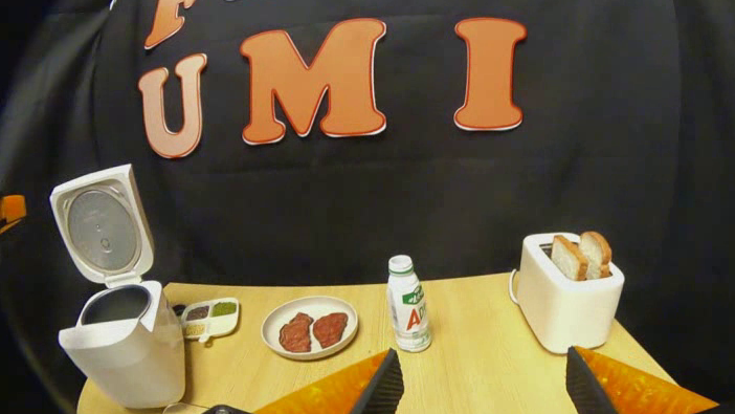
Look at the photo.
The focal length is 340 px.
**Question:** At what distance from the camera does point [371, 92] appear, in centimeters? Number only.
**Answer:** 72.2

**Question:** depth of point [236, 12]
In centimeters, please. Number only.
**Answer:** 69.0

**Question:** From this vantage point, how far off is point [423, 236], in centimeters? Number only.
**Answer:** 81.5

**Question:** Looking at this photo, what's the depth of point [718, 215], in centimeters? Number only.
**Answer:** 45.6

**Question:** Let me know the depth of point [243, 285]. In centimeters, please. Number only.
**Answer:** 93.2

